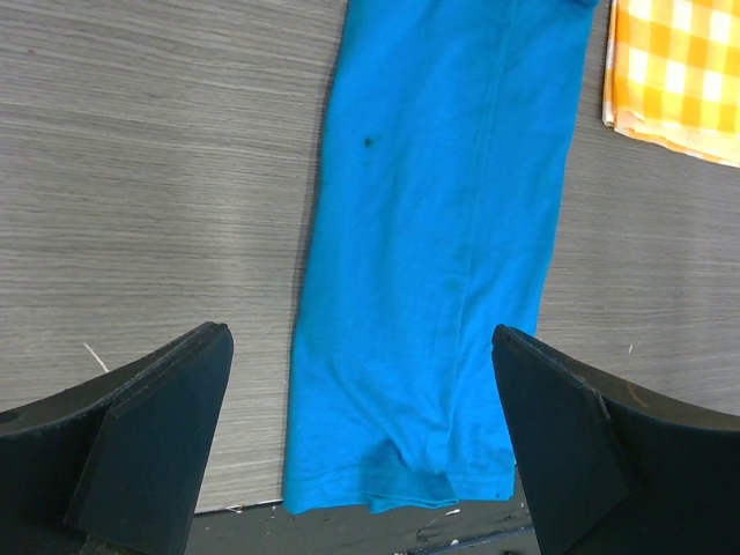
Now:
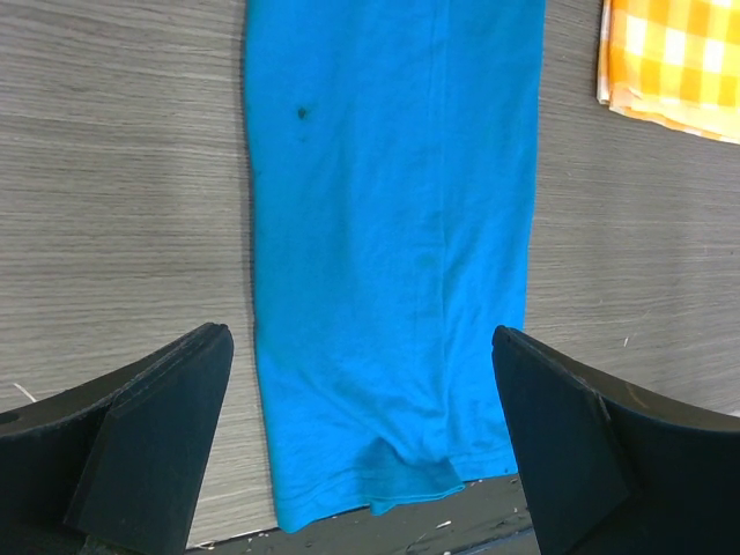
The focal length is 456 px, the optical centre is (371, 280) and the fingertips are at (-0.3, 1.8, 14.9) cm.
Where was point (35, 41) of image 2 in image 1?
[125, 56]
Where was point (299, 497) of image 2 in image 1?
[308, 480]
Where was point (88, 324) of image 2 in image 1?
[148, 296]
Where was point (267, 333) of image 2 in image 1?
[307, 322]
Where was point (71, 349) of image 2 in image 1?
[132, 317]
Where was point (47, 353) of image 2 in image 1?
[113, 319]
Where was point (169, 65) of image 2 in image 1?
[230, 78]
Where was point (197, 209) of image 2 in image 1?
[245, 201]
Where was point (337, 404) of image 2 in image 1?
[355, 399]
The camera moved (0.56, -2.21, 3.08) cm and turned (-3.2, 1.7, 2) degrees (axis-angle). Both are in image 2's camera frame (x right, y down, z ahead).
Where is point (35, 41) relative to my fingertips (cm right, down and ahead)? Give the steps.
In image 1: (125, 56)
Lens distortion: small
Without the rotation = (125, 56) rotated by (3.2, -1.7, -2) degrees = (91, 29)
Parallax in x = 91 - 35 = 56 px
Pixels from centre = 91 - 371 = -280 px
Depth = (focal length * move right - pixels from centre * move ahead) / parallax = (456 * 0.56 - (-280) * 3.08) / 56 = (255.36 - (-862.4)) / 56 = 1117.76 / 56 = 20.0 cm
Right of the camera: about -14.9 cm
Down from the camera: about -10.6 cm
From the fingertips = (right, down, depth) - fingertips = (-14.9, -10.6, 20.0) - (-0.3, 1.8, 14.9) = (-14.6, -12.4, 5.1) cm
If I closed now, would that point be between the fingertips? no
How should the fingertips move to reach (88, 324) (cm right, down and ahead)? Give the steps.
In image 1: (148, 296)
Lens distortion: small
Without the rotation = (148, 296) rotated by (3.2, -1.7, -2) degrees = (131, 279)
Parallax in y = 279 - 324 = -45 px
Pixels from centre = 279 - 280 = -1 px
Depth = (focal length * move down - pixels from centre * move ahead) / parallax = (456 * (-2.21) - (-1) * 3.08) / (-45) = (-1007.76 - (-3.08)) / (-45) = -1004.68 / (-45) = 22.3 cm
Right of the camera: about -14.0 cm
Down from the camera: about 2.2 cm
From the fingertips = (right, down, depth) - fingertips = (-14.0, 2.2, 22.3) - (-0.3, 1.8, 14.9) = (-13.7, 0.4, 7.4) cm
If I closed now, would that point be between the fingertips? no
